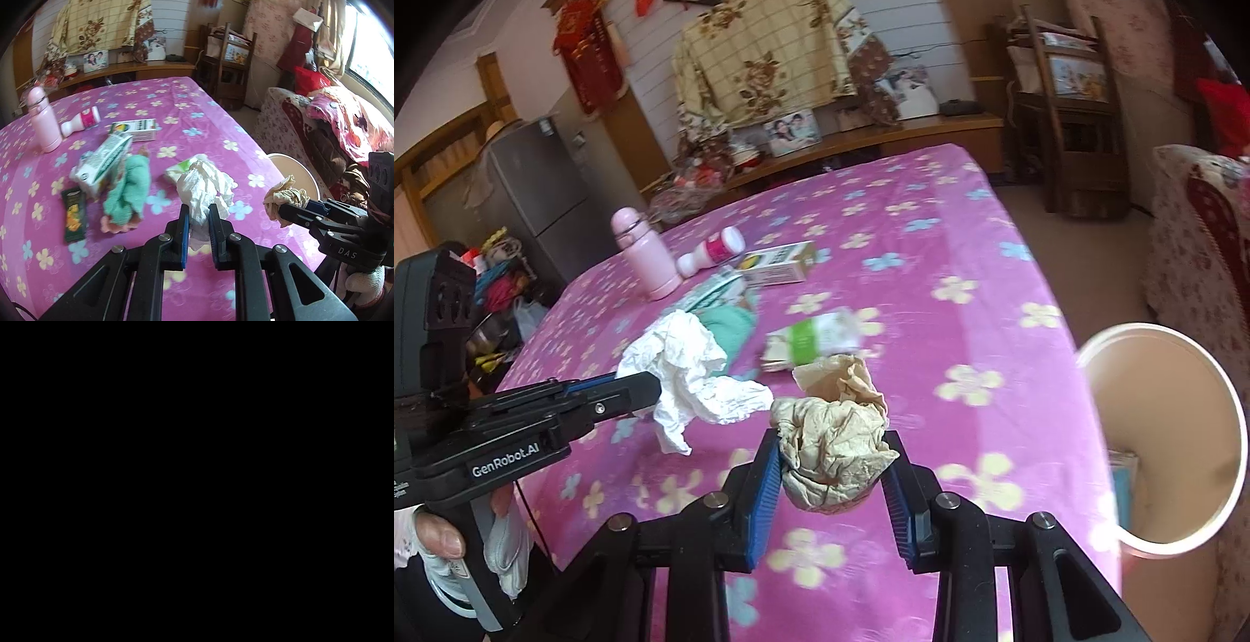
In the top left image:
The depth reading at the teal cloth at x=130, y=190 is 19.0cm.
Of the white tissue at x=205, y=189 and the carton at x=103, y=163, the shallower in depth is the white tissue.
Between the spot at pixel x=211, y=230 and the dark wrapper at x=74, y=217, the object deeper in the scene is the dark wrapper at x=74, y=217.
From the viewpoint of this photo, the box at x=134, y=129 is 28.9cm away.
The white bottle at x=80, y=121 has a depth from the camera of 28.1cm.
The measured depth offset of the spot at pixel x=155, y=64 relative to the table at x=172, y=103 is 65.3cm.
